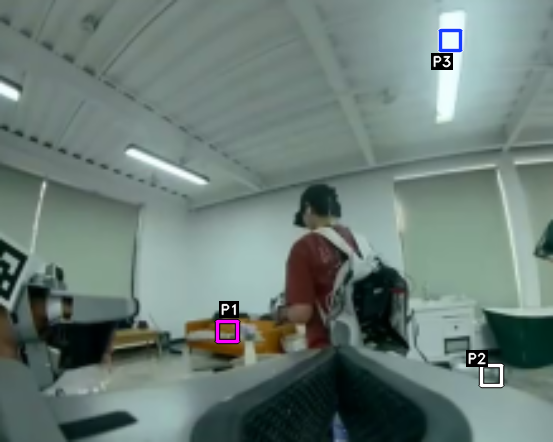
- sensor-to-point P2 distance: 1.26 m
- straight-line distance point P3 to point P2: 2.84 m
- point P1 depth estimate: 3.41 m
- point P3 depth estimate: 0.98 m
